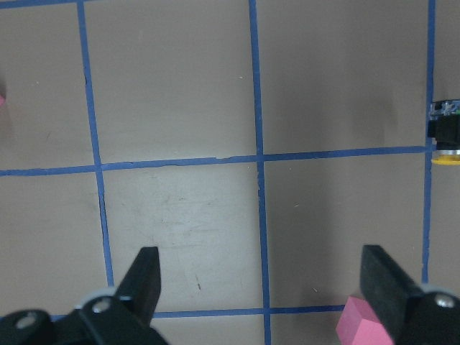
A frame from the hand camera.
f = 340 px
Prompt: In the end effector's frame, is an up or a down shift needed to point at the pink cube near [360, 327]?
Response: down

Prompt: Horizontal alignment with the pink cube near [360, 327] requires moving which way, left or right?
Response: right

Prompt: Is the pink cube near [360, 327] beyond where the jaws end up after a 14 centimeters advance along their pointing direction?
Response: yes

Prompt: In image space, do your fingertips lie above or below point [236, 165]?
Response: below

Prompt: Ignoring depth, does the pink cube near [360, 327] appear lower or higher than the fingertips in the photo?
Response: lower

